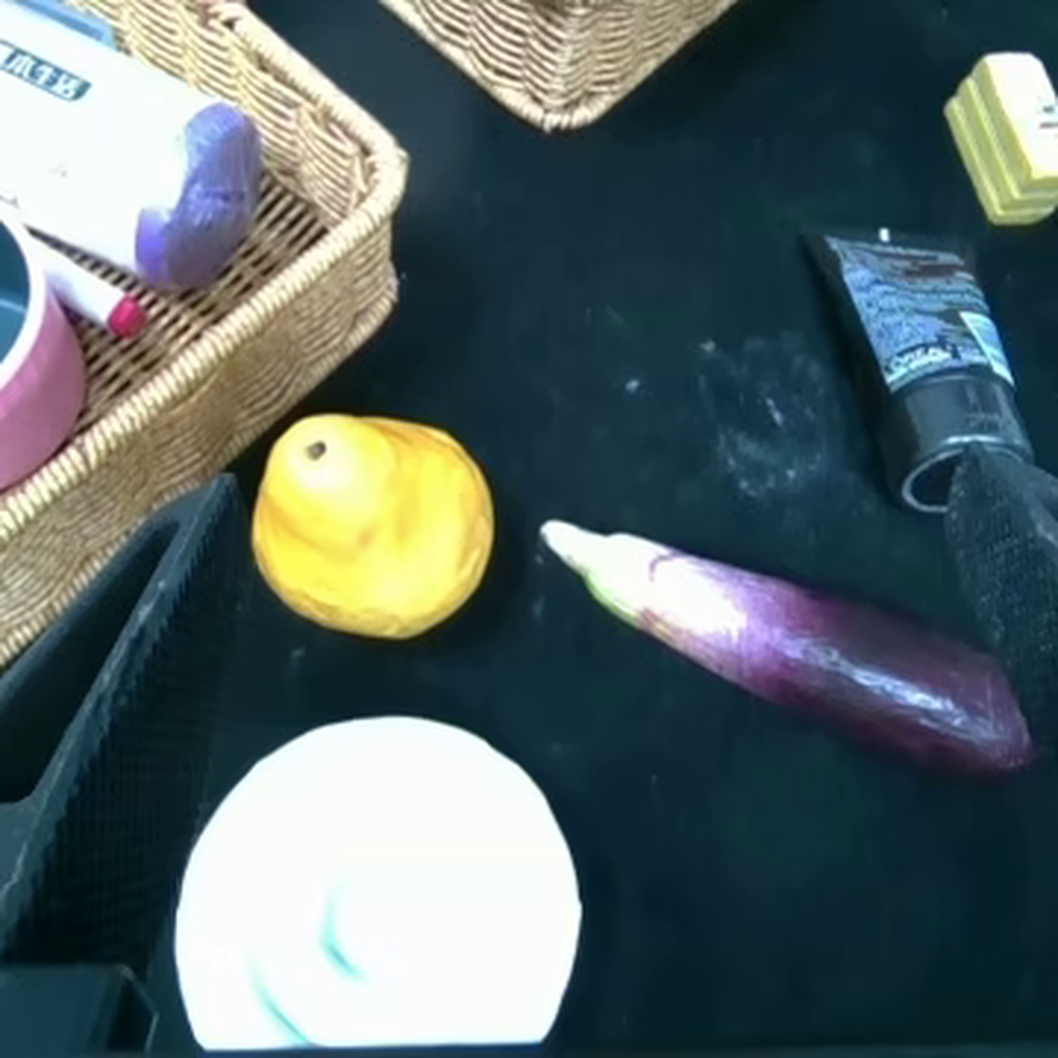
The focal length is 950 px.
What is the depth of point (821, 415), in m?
0.366
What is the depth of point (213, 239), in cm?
31.8
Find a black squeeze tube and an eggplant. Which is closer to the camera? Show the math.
Black squeeze tube: at (903, 283), depth ~ 36.6 cm
Eggplant: at (818, 650), depth ~ 29.6 cm
Depths: 29.6 < 36.6
Answer: eggplant
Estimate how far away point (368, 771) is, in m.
0.264
